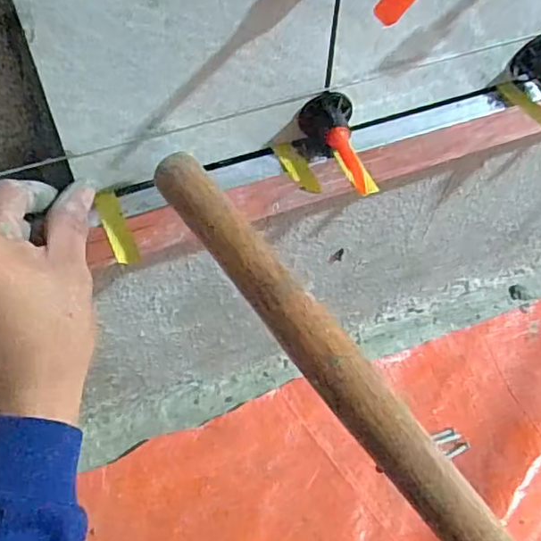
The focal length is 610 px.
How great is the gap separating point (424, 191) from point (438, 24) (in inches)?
8.41

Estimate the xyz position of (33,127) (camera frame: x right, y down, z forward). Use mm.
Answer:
(-126, -76, 318)

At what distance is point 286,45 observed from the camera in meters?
0.31

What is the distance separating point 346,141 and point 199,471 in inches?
16.50

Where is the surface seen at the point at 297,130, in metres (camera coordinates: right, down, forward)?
(0.016, -0.084, 0.361)

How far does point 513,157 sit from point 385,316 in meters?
0.26

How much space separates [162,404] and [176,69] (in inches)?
17.68

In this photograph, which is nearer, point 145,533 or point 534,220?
point 145,533

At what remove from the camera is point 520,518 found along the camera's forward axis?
2.039 ft

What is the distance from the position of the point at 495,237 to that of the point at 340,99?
39.0 centimetres

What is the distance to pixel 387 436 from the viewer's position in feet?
0.80

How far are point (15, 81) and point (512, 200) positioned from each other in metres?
0.49

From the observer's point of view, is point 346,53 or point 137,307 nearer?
point 346,53

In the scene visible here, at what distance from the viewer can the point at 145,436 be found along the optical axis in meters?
0.66

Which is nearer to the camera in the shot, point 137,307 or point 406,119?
point 406,119

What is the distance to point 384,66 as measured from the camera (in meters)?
0.35

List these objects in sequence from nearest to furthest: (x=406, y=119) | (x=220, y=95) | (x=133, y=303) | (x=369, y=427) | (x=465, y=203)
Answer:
(x=369, y=427), (x=220, y=95), (x=406, y=119), (x=133, y=303), (x=465, y=203)

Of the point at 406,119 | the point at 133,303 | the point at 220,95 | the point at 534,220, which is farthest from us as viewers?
the point at 534,220

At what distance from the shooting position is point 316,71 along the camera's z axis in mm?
333

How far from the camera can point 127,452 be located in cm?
65.3

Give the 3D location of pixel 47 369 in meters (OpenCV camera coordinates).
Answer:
(-0.099, 0.044, 0.272)

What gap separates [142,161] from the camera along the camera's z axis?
33.6cm

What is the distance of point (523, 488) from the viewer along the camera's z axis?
0.63 metres
